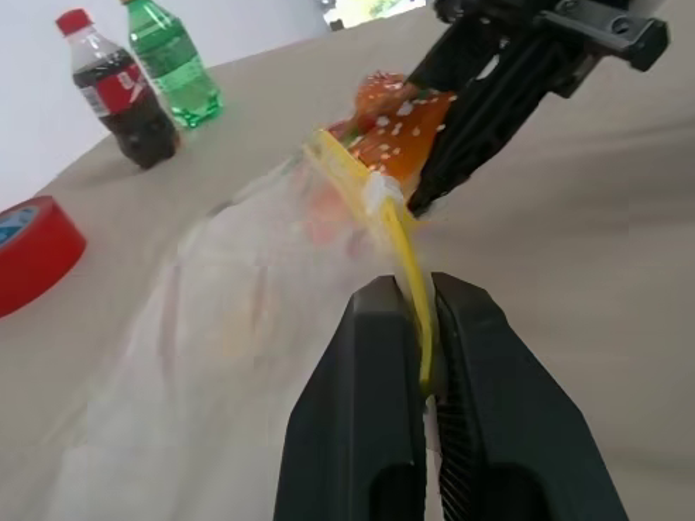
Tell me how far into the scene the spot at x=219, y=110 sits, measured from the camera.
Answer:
Approx. 628 millimetres.
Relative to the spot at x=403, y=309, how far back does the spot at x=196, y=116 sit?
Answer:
Approx. 535 millimetres.
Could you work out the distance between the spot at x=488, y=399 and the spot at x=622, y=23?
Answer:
Approx. 155 millimetres.
